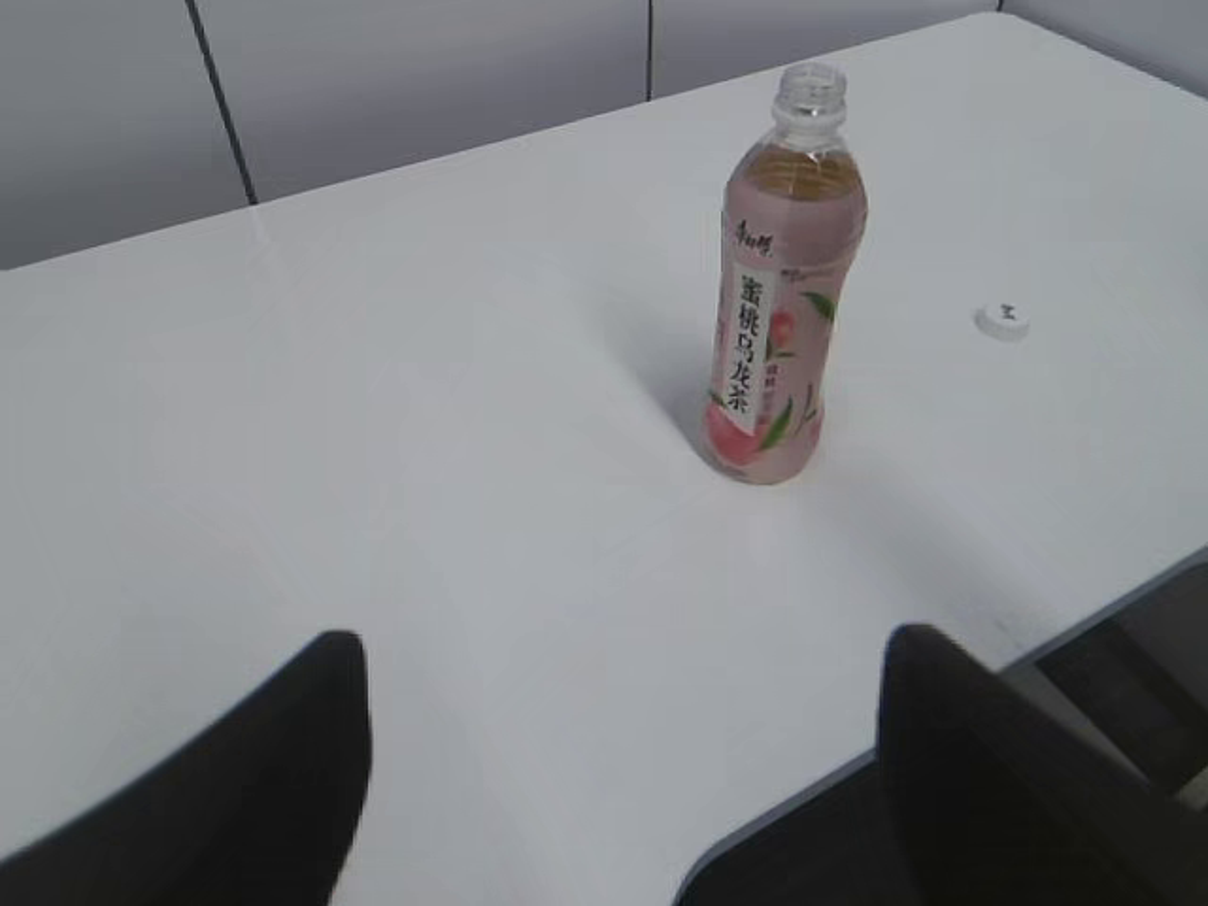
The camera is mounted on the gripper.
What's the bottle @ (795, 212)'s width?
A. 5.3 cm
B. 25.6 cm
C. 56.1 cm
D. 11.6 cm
A.
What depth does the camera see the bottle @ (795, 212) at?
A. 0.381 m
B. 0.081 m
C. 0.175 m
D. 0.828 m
A.
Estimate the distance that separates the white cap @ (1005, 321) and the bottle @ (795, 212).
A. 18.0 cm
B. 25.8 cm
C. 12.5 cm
B.
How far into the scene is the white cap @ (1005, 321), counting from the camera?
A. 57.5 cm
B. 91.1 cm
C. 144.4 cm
A.
